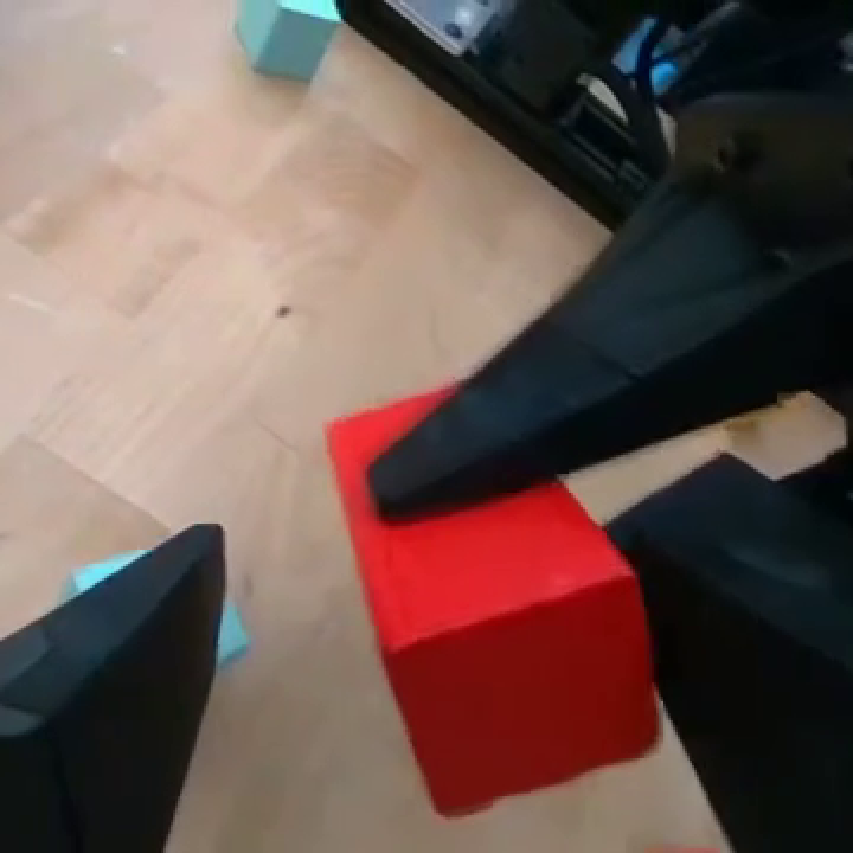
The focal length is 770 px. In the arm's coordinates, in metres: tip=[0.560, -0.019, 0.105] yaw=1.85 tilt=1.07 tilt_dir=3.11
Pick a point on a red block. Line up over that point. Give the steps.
Red block: at (501, 588)
Where the gripper would land: (418, 568)
Offset right in the picture ≈ -0.004 m
Offset up in the picture ≈ -0.012 m
Picture right, in the arm's axes = (cos(yaw), sin(yaw)) = (cos(1.85), sin(1.85)) = (-0.276, 0.961)
Picture up, in the arm's axes = (-sin(yaw), cos(yaw)) = (-0.961, -0.276)
Move = offset right × picture right + offset up × picture up = -0.004 × (-0.276, 0.961) + (-0.012) × (-0.961, -0.276) = (0.013, -0.001) m
Goal = tip + move = (0.560, -0.019) + (0.013, -0.001) = (0.573, -0.020) m
Length of the move = √(0.013² + (-0.001)²) = 0.013 m
Lined up already (within 0.02 m)? 0.013 < 0.02, so yes
